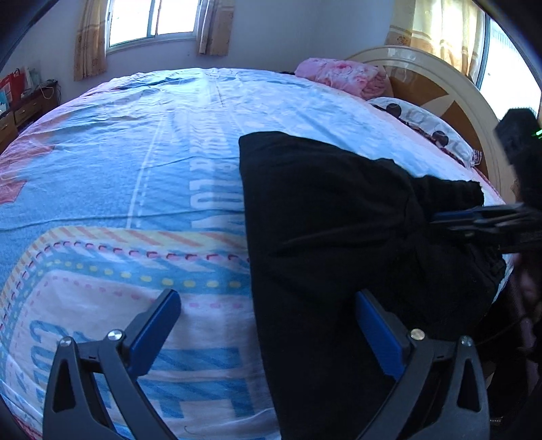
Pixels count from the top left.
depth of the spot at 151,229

12.9 centimetres

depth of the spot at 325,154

14.0 centimetres

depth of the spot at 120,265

10.7 centimetres

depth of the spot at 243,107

34.5 centimetres

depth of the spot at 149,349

6.5 centimetres

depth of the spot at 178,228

13.3 centimetres

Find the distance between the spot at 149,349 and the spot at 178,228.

8.5 centimetres

